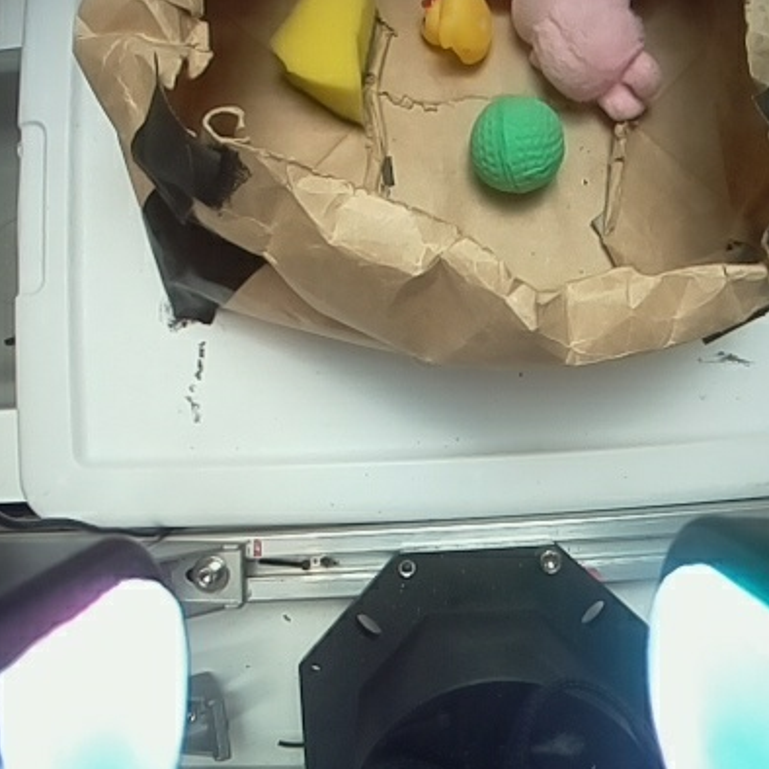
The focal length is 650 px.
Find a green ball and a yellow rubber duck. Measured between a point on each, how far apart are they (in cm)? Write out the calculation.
Green ball: pixel (516, 143), depth ≈ 25.8 cm
Yellow rubber duck: pixel (457, 22), depth ≈ 27.5 cm
Offset in the image plane ≈ 6.2 cm
Depth offset = 27.5 − 25.8 = 1.7 cm
Distance = √(offset in the image plane² + depth offset²) = √(6.2² + 1.7²) = 6.4 cm
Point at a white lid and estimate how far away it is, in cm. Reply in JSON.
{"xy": [485, 430], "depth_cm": 27.4}
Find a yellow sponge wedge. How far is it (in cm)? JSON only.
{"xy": [323, 38], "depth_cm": 26.6}
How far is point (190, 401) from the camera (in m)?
0.278
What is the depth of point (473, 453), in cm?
27.5
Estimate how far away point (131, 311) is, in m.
0.281
